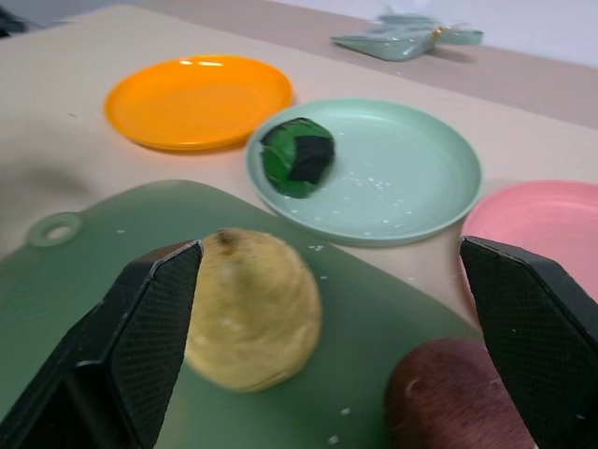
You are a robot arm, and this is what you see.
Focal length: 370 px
The scene depth at the spot at pixel x=498, y=122 is 397 mm.
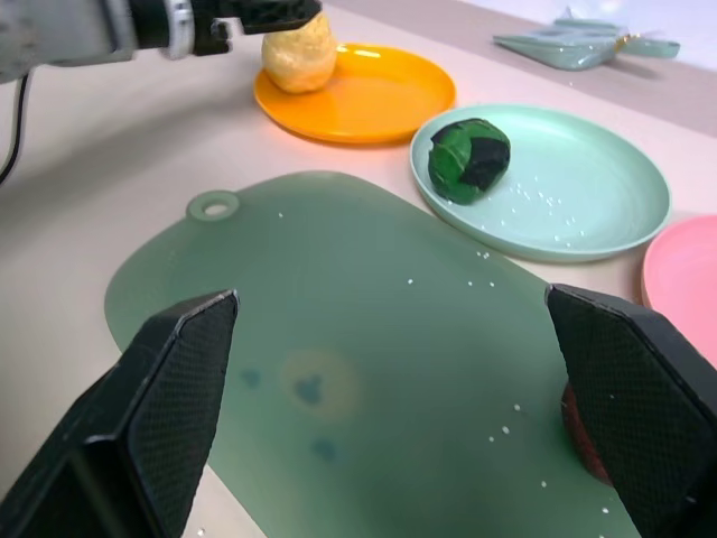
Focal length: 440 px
The scene depth at the spot at pixel x=518, y=399 is 224 mm.
